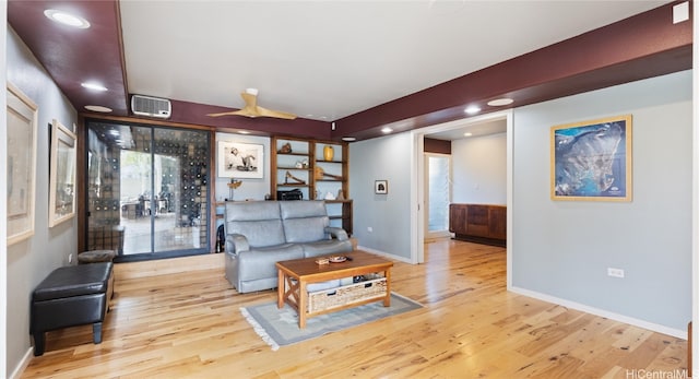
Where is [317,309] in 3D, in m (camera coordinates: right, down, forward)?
(-0.28, 1.05, 2.87)

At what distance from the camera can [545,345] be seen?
2.49 m

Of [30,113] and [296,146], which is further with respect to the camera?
[296,146]

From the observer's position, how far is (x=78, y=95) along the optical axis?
3.24m

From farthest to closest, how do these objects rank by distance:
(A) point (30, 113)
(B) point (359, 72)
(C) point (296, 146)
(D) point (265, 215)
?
(C) point (296, 146) → (D) point (265, 215) → (B) point (359, 72) → (A) point (30, 113)

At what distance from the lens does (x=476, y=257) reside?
5605mm

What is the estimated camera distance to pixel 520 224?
3.71 meters

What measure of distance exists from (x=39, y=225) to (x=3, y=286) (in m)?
1.61

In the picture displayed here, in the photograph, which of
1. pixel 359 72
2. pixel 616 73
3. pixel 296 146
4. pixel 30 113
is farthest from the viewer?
pixel 296 146

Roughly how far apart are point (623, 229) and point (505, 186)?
3861mm

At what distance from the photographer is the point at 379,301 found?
133 inches

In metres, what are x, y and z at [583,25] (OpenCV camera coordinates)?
(1.72, -1.20, 2.41)

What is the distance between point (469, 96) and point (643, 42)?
1390 mm

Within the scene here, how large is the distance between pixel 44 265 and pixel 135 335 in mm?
881

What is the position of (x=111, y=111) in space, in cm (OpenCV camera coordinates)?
(-291, -95, 402)

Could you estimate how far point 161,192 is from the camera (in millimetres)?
4699

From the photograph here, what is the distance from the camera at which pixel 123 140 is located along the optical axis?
4.50 meters

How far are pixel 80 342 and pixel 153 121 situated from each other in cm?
298

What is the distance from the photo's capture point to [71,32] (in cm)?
194

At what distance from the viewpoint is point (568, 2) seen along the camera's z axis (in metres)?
2.12

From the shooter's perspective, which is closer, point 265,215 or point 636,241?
point 636,241

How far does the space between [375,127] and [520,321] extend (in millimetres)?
3079
